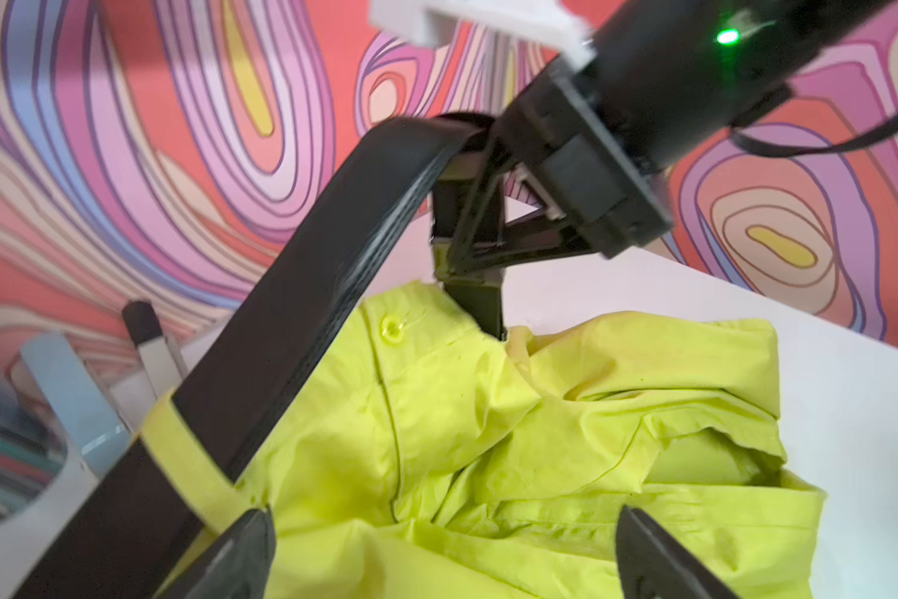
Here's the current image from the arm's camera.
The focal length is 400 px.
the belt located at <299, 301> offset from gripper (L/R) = 4.9 cm left
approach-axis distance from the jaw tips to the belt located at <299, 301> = 6.2 cm
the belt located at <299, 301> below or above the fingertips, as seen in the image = above
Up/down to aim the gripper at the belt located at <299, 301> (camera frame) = up
